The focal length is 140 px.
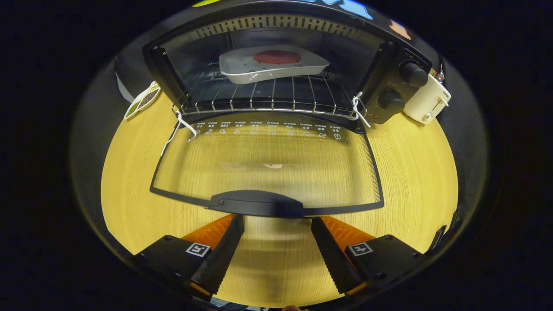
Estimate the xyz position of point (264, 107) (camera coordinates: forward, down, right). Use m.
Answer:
(0.160, -0.071, -0.020)

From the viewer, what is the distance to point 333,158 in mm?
168

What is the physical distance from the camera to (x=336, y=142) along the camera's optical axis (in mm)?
180

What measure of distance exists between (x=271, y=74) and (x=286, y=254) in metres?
0.25

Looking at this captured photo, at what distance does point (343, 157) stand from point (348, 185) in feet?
0.14

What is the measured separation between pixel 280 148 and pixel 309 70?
140mm

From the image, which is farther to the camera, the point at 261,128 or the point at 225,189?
the point at 261,128

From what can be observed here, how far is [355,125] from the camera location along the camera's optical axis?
153 mm

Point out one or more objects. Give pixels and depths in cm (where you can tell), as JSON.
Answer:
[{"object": "white toaster", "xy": [425, 103]}, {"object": "white plate", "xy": [242, 69], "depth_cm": 15.1}, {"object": "glass door", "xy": [268, 164]}, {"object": "toaster oven", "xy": [277, 69], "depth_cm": 14.6}, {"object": "wire rack", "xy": [268, 96]}]

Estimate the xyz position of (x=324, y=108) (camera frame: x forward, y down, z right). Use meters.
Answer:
(0.152, -0.068, 0.053)

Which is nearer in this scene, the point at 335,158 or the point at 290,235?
the point at 290,235

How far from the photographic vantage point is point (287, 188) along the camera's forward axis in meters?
0.15

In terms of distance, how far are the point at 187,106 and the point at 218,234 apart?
0.19 meters

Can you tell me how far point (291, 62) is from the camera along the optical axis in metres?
0.16

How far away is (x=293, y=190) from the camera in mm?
147

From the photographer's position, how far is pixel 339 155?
0.17m

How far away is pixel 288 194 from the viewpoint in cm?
14.4

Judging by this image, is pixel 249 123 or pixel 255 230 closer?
pixel 255 230
